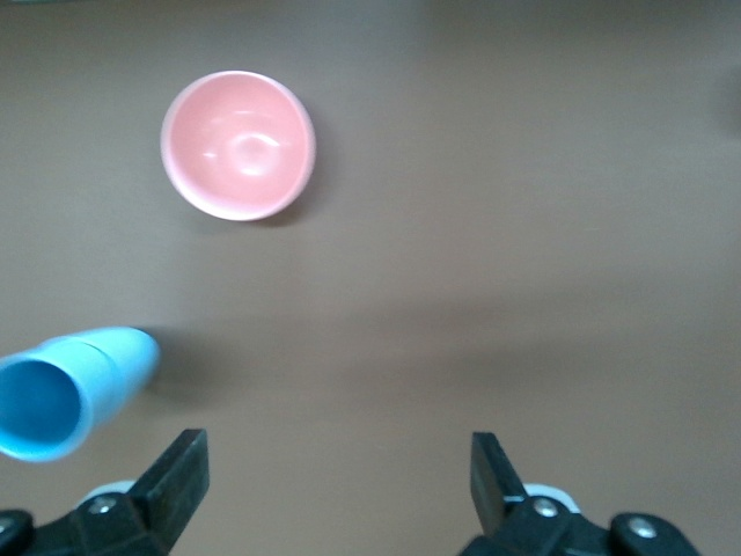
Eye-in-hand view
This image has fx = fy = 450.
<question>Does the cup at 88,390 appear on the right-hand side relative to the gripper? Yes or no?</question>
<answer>No.</answer>
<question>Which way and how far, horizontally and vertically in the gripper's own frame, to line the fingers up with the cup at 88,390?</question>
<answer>19.7 cm to the left, 4.0 cm down.</answer>
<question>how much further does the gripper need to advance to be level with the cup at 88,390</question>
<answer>16.0 cm.</answer>
